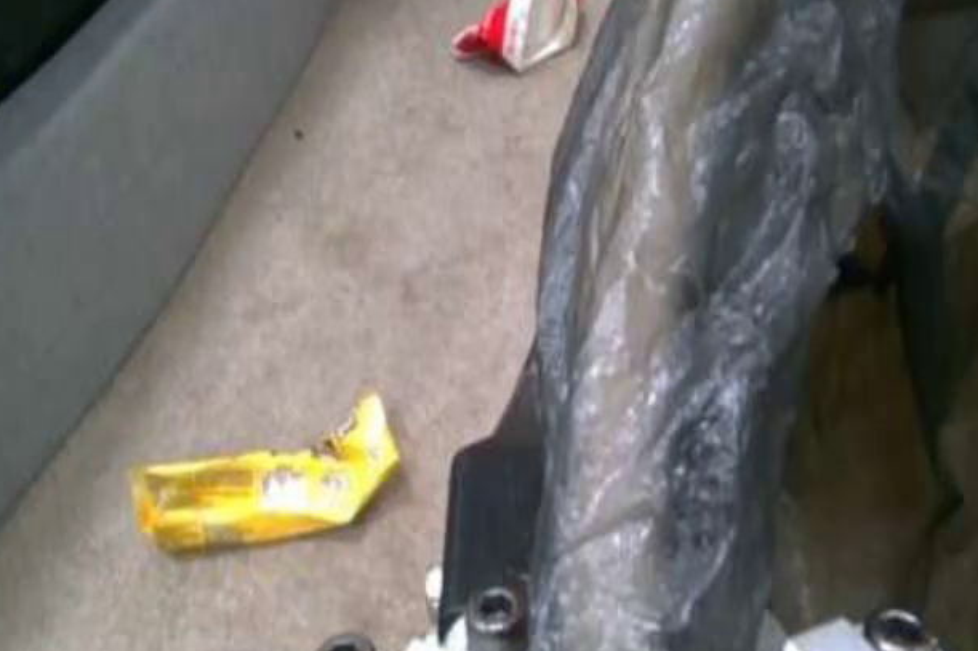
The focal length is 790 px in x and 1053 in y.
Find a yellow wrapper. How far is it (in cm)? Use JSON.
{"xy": [269, 491], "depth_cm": 59.7}
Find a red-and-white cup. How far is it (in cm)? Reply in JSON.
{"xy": [529, 23], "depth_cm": 91.5}
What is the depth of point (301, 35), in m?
0.952
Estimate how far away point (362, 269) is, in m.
0.759
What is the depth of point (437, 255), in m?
0.759
